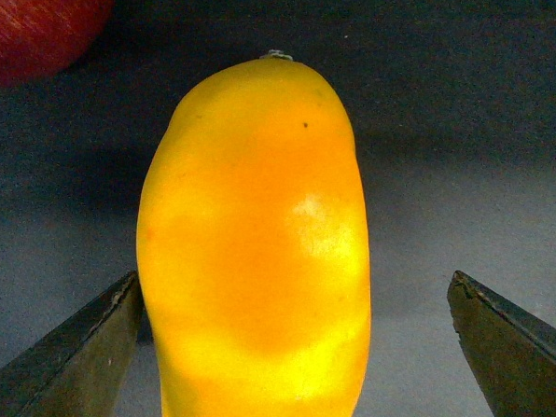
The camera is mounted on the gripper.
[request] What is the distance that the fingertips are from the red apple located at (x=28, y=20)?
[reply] 8.8 cm
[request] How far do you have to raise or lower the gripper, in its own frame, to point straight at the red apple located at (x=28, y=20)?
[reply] 6.3 cm up
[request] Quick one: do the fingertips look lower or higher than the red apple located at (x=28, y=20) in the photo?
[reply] lower
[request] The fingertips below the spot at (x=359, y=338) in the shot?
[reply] no
